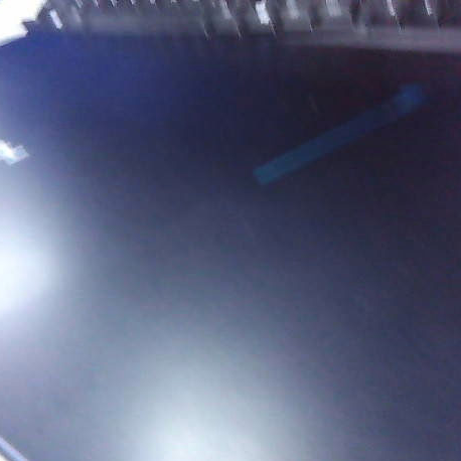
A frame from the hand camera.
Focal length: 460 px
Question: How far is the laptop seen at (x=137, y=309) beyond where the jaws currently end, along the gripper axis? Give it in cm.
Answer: 7

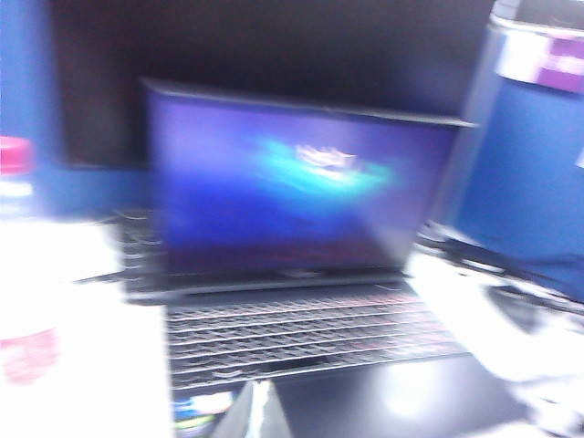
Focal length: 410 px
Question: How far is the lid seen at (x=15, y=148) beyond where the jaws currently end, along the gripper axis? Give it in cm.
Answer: 19

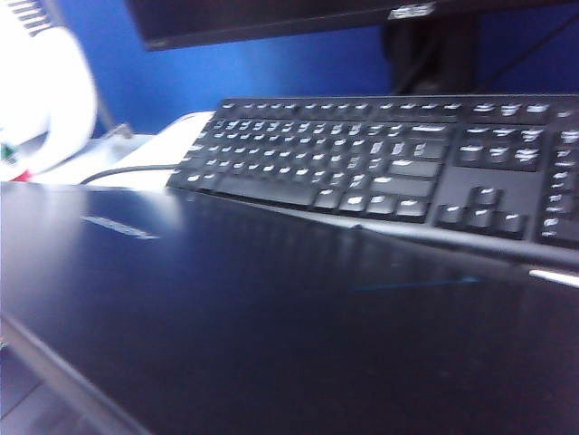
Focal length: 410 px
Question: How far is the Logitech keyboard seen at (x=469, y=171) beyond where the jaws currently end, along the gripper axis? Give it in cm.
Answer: 22

